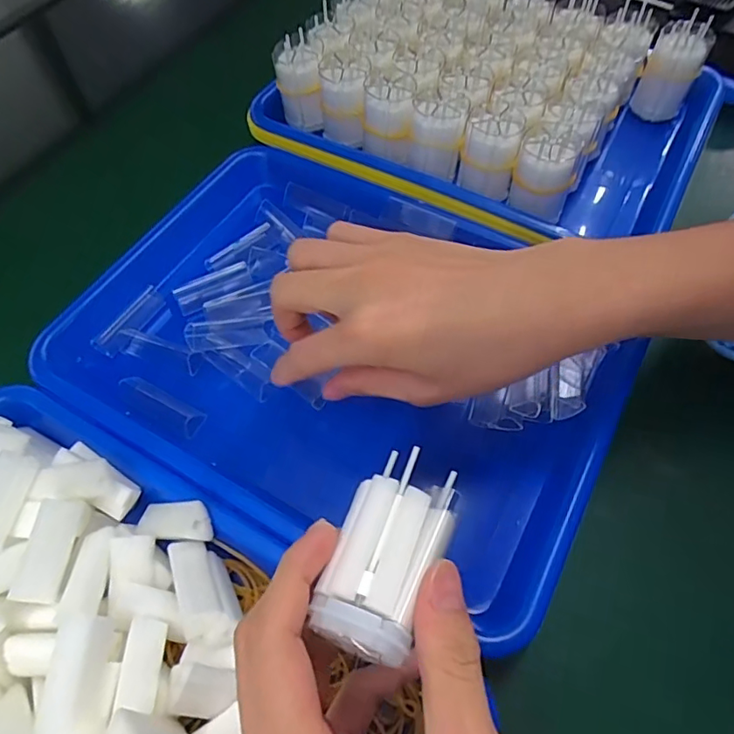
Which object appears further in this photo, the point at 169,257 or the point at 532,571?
the point at 169,257

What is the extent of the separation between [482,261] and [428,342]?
1.98 inches

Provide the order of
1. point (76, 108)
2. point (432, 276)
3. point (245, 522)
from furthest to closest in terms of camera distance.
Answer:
point (76, 108)
point (245, 522)
point (432, 276)

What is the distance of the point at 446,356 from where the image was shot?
0.24 m

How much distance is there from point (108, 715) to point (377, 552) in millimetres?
134

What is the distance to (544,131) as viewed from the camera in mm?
357

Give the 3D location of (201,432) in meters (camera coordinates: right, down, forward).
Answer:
(-0.101, 0.040, 0.327)

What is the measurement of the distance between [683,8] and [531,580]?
21.54 inches

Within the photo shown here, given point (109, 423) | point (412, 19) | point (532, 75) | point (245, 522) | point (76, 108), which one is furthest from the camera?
point (76, 108)

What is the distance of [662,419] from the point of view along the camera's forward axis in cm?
37.6

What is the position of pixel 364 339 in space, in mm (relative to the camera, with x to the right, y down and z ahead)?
(-1, -12, 230)

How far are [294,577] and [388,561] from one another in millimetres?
34

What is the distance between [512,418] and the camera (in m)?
0.32

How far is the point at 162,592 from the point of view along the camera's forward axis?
10.27 inches

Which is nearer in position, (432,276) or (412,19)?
(432,276)

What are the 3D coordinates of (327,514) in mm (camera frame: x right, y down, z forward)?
(-23, 84, 307)

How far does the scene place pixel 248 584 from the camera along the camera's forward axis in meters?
0.28

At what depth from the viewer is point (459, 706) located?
0.543 feet

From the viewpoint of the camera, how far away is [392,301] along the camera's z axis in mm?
234

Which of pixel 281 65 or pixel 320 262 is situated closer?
pixel 320 262

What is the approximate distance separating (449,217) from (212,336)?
0.602 feet

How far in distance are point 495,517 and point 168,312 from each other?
10.16 inches

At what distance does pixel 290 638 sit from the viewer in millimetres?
166
